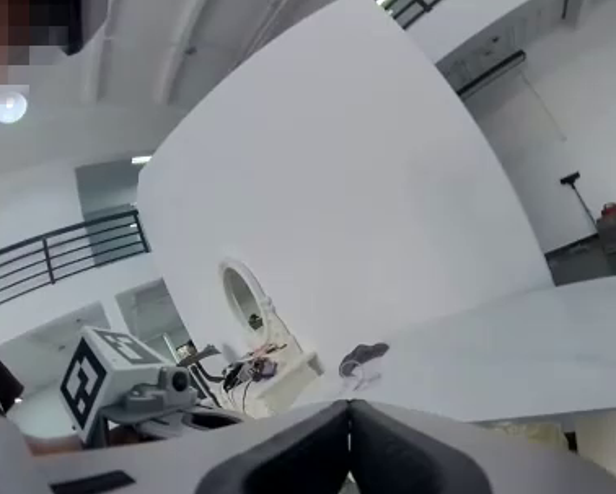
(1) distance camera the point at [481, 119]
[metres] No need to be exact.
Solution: 2.37 m
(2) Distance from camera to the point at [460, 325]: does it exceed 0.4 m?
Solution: yep
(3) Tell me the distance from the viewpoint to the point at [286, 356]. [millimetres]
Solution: 1370 mm
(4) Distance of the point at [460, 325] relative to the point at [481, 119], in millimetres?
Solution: 2946 mm
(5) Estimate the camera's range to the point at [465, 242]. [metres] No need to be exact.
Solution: 0.70 m
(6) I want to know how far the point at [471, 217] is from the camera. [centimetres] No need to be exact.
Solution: 68 cm
